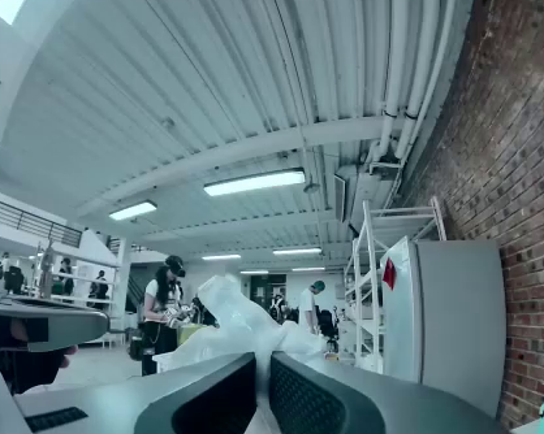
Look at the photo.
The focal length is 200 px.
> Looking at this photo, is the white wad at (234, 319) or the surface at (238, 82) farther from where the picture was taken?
the surface at (238, 82)
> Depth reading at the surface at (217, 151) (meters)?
2.20 m
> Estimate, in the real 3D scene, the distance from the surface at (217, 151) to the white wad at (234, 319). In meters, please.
2.32 m
